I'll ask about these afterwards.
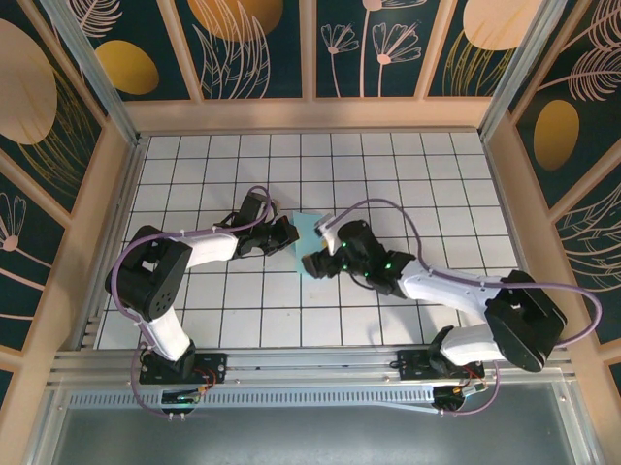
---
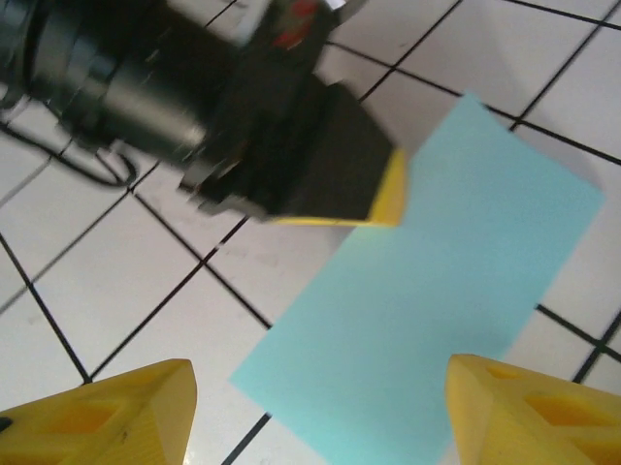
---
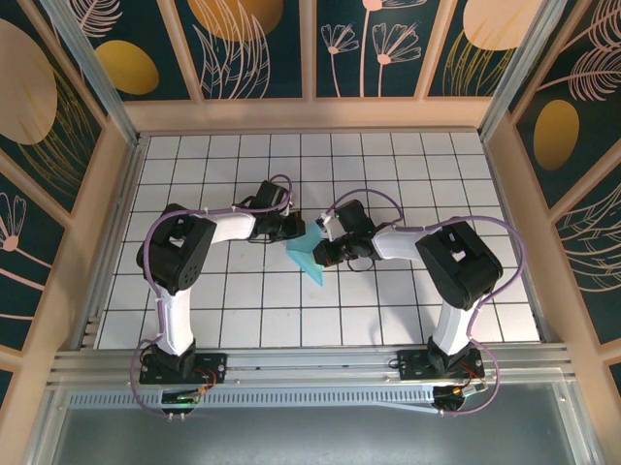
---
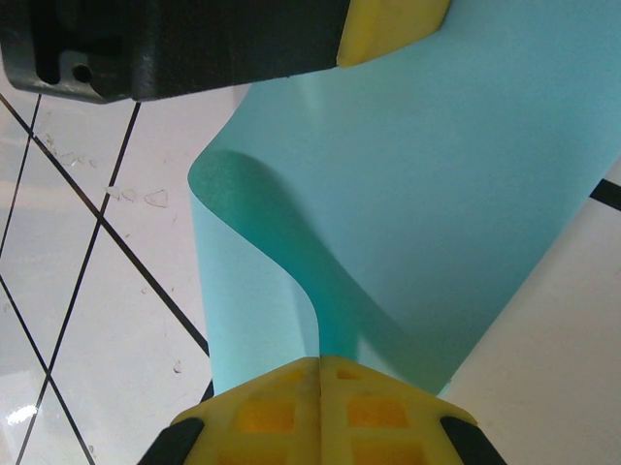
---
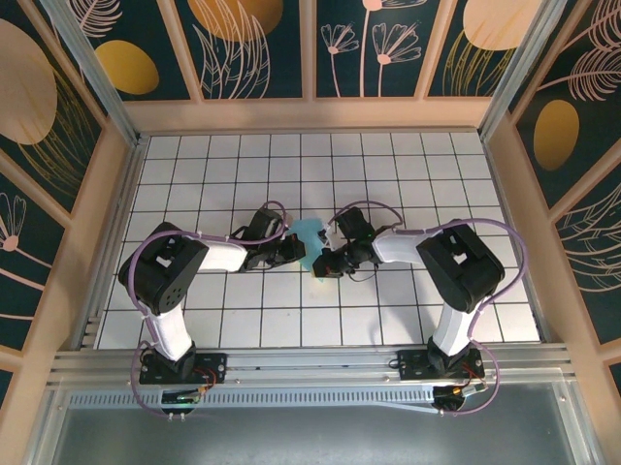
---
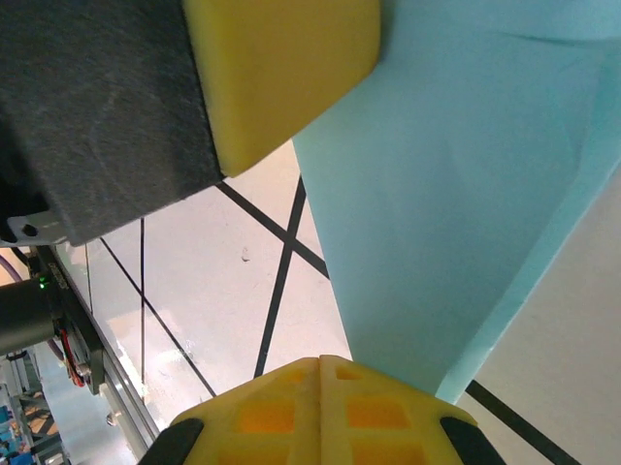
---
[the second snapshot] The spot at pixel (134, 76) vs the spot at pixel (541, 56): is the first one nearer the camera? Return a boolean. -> true
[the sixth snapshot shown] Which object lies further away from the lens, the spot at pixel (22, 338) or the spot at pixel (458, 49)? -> the spot at pixel (22, 338)
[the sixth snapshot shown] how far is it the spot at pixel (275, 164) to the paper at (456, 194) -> 5.4 cm
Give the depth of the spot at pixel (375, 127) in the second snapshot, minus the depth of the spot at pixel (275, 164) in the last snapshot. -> 4.8 cm
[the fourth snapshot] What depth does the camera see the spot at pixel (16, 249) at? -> 23.8 cm
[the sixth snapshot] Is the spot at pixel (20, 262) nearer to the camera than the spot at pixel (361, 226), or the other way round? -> the spot at pixel (361, 226)
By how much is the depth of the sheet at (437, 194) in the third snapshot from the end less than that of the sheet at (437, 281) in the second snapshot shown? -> 12.0 cm
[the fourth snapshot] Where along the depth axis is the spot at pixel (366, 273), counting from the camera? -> 9.9 cm
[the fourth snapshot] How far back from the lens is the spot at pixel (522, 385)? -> 7.9 cm
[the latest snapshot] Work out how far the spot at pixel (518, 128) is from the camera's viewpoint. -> 6.1 cm
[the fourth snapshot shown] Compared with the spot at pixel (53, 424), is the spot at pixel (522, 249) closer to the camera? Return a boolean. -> true
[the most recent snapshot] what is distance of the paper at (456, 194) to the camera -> 7.0 cm
